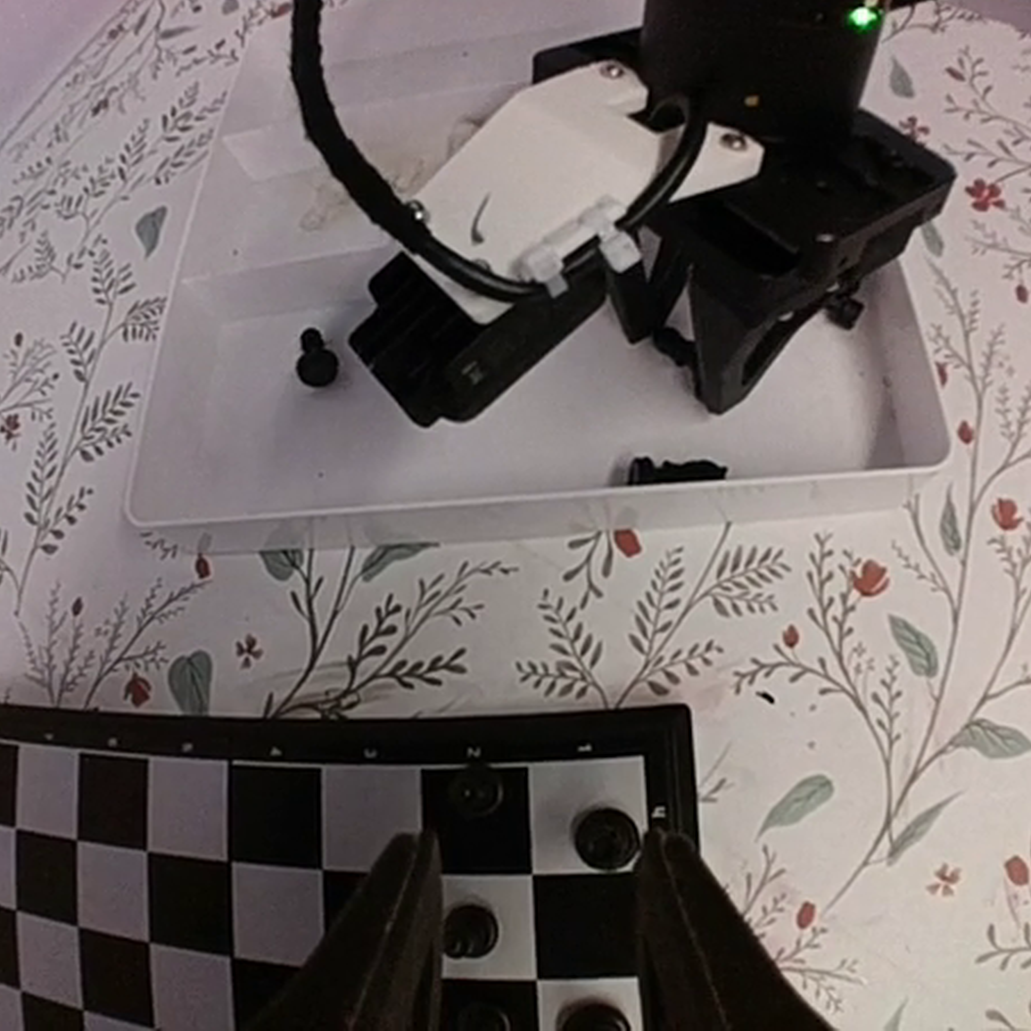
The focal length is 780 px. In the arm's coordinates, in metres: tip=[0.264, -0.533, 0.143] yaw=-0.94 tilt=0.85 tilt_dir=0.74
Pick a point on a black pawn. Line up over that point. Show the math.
Black pawn: pixel (606, 836)
Going straight down, the gripper lands at: (595, 825)
Gap right in the picture: about 0.003 m
Gap up in the picture: about -0.004 m
Picture right, in the arm's axes = (cos(yaw), sin(yaw)) = (cos(-0.94), sin(-0.94)) = (0.590, -0.808)
Picture up, in the arm's axes = (-sin(yaw), cos(yaw)) = (0.808, 0.590)
Move = gap right * picture right + gap up * picture up = 0.003 * (0.590, -0.808) + (-0.004) * (0.808, 0.590) = (-0.001, -0.005) m
New position = tip + move = (0.264, -0.533) + (-0.001, -0.005) = (0.263, -0.538) m
Distance to move = sqrt((-0.001)^2 + (-0.005)^2) = 0.005 m
Lined up before the move (within 0.02 m)? 0.005 < 0.02, so yes
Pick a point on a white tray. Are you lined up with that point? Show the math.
White tray: pixel (253, 460)
Going straight down, the gripper lands at: (595, 825)
Gap right in the picture: about -0.124 m
Gap up in the picture: about 0.124 m
Picture right, in the arm's axes = (cos(yaw), sin(yaw)) = (cos(-0.94), sin(-0.94)) = (0.590, -0.808)
Picture up, in the arm's axes = (-sin(yaw), cos(yaw)) = (0.808, 0.590)
Move = gap right * picture right + gap up * picture up = -0.124 * (0.590, -0.808) + 0.124 * (0.808, 0.590) = (0.027, 0.173) m
New position = tip + move = (0.264, -0.533) + (0.027, 0.173) = (0.291, -0.360) m
Distance to move = sqrt(0.027^2 + 0.173^2) = 0.175 m
Lined up (within 0.02 m)? 0.175 >= 0.02, so no
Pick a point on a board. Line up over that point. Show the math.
Board: pixel (151, 870)
Going straight down, the gripper lands at: (595, 825)
Gap right in the picture: about -0.143 m
Gap up in the picture: about -0.025 m
Picture right, in the arm's axes = (cos(yaw), sin(yaw)) = (cos(-0.94), sin(-0.94)) = (0.590, -0.808)
Picture up, in the arm's axes = (-sin(yaw), cos(yaw)) = (0.808, 0.590)
Move = gap right * picture right + gap up * picture up = -0.143 * (0.590, -0.808) + (-0.025) * (0.808, 0.590) = (-0.105, 0.101) m
New position = tip + move = (0.264, -0.533) + (-0.105, 0.101) = (0.159, -0.432) m
Distance to move = sqrt((-0.105)^2 + 0.101^2) = 0.146 m
Lined up before the move (within 0.02 m)? 0.146 >= 0.02, so no
